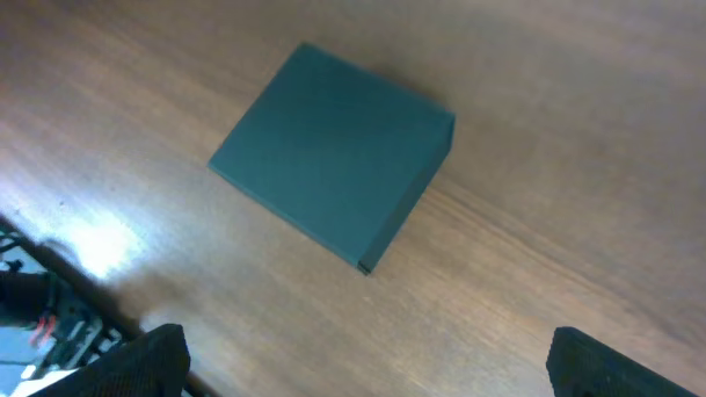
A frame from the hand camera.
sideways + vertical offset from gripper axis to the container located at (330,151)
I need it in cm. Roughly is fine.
4 cm left, then 4 cm down
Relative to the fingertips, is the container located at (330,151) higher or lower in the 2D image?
Higher
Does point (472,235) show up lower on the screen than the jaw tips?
No
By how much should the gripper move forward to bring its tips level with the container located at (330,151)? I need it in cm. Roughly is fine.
Approximately 31 cm
